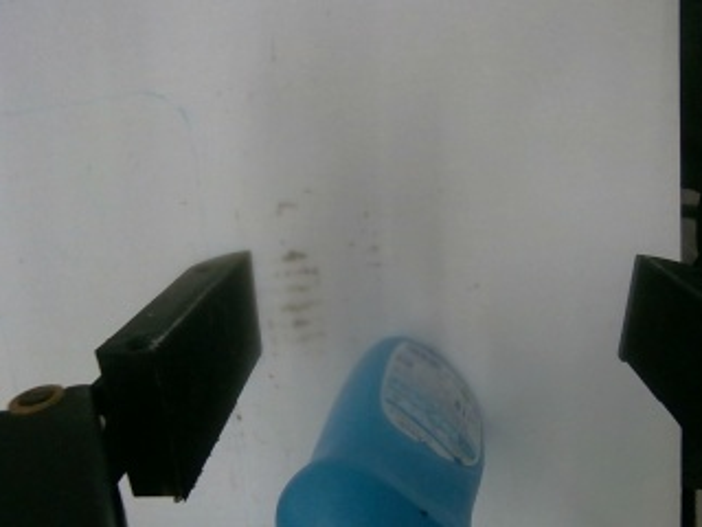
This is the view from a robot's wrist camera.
For the printed label seen at column 431, row 402 versus point column 584, row 207, the deeper object is point column 584, row 207.
Out of point column 374, row 354 and point column 58, row 20, the one further from the camera is point column 58, row 20.
In this image, the depth of point column 435, row 383 is roughly 26 cm.
From where the picture was taken, point column 86, row 352 is about 37 cm away.
Straight-line distance, point column 354, row 398 to the printed label seen at column 431, row 402: 4 cm.
Point column 139, row 389 has a depth from the camera of 7 cm.
